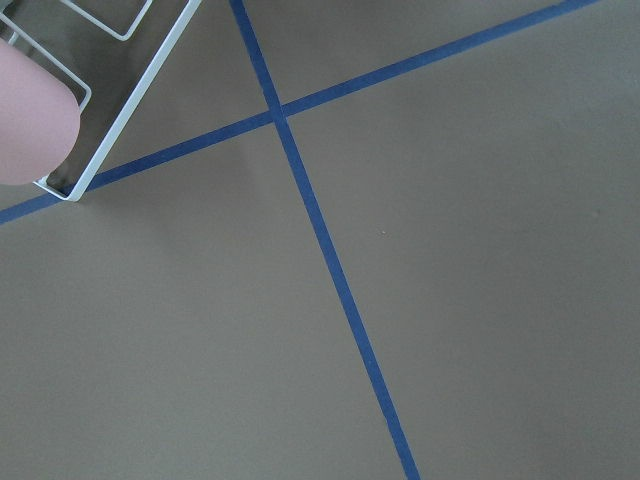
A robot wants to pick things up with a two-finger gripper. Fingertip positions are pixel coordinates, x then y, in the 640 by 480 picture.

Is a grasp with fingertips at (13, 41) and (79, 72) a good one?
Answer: Yes

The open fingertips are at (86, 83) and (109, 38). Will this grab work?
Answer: No

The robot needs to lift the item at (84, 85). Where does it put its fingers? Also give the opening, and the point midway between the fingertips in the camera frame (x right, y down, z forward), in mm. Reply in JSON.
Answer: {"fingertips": [[35, 76], [71, 45]], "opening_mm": 34, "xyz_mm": [-191, -130, 332]}

